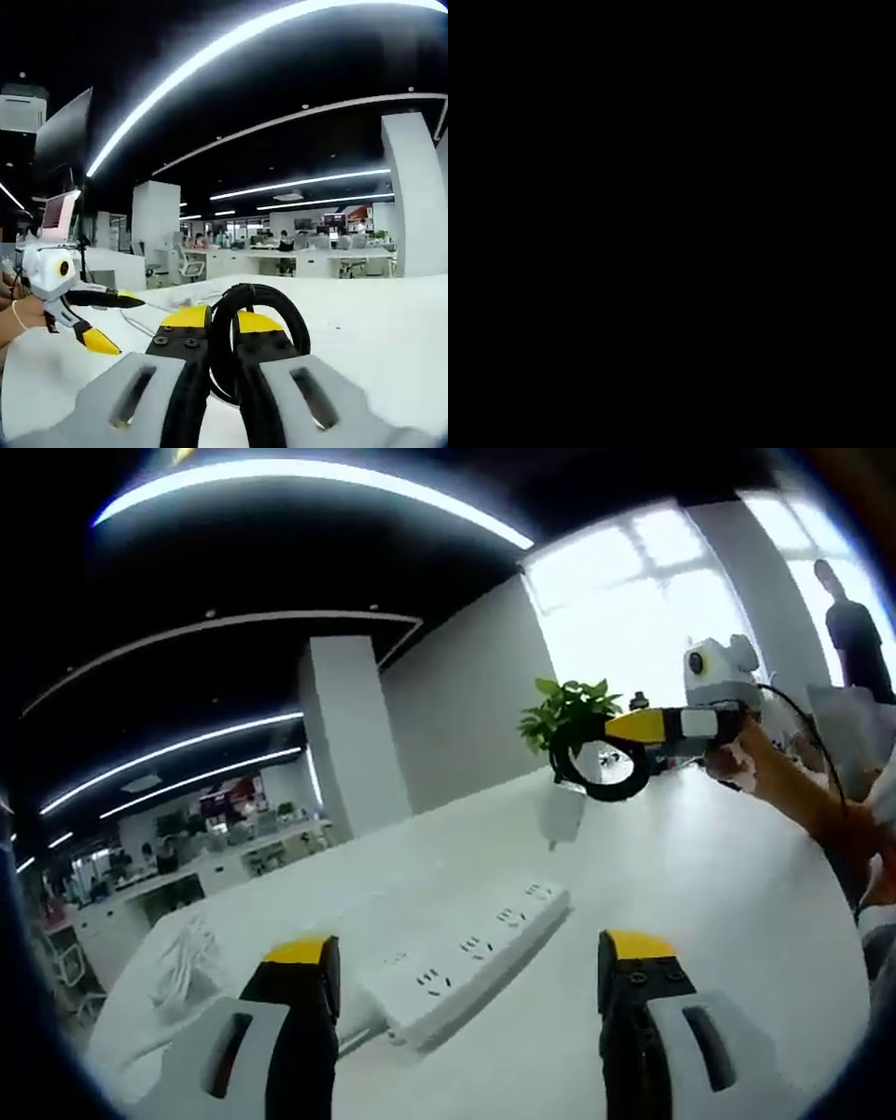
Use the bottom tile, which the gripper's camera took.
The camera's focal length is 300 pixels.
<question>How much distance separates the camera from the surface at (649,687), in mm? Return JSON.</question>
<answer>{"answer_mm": 1806}</answer>
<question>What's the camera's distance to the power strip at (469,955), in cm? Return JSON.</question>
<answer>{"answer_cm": 20.1}</answer>
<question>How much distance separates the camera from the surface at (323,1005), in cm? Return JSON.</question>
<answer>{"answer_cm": 6.0}</answer>
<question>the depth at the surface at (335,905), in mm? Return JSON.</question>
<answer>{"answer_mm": 421}</answer>
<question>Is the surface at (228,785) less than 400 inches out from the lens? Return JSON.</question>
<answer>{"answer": true}</answer>
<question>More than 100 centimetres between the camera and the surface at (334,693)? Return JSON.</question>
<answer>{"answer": true}</answer>
